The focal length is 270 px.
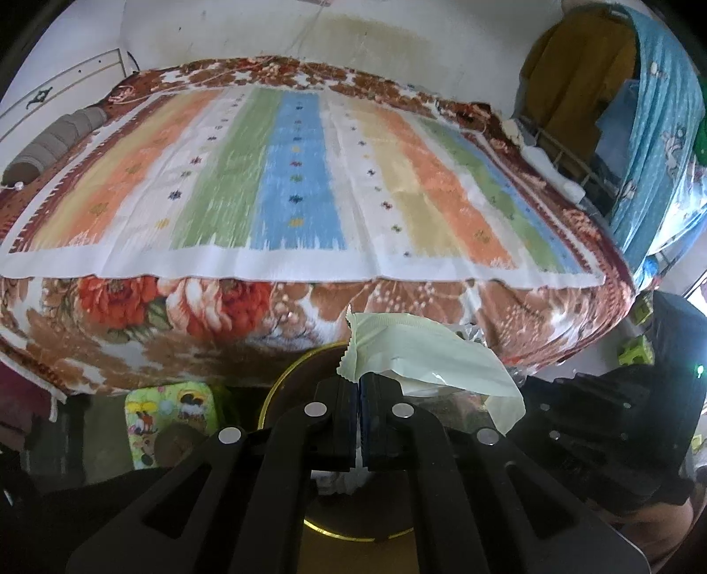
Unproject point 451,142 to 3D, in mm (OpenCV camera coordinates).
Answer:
(321, -508, 786)

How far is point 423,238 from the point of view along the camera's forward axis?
1.279 feet

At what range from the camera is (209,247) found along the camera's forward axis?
0.910 ft

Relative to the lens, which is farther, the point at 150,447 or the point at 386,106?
the point at 386,106

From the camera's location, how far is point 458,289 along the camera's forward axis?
347 millimetres

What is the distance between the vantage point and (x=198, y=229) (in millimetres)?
290

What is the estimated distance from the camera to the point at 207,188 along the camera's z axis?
0.34 meters

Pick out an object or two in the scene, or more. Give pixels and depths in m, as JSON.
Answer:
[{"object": "pale wrapper", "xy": [420, 358], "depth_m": 0.112}]

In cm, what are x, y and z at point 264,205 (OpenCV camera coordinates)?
(-13.0, -12.2, 35.1)

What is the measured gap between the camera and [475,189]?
23.18 inches

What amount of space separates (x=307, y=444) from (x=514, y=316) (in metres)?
0.40

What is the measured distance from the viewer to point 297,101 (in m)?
0.67

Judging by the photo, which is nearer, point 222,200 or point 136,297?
point 136,297

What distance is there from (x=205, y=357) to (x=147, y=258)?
143 millimetres

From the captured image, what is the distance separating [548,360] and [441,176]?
24.24 inches

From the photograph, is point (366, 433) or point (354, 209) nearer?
point (366, 433)

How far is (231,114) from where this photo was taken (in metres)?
0.54

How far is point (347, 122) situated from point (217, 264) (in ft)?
1.89
